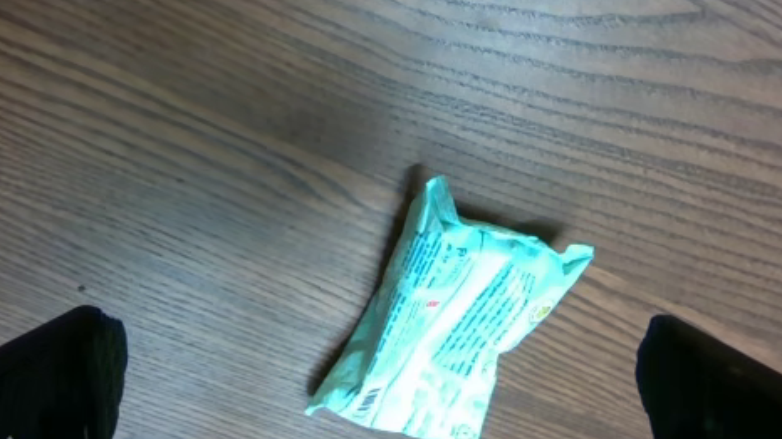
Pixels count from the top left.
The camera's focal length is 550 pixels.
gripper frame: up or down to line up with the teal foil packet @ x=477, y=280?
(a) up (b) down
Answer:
(b) down
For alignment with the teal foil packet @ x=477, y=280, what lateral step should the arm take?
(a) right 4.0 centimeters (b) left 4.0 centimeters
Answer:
(a) right 4.0 centimeters
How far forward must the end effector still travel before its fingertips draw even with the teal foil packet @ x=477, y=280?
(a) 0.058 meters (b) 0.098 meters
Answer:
(b) 0.098 meters
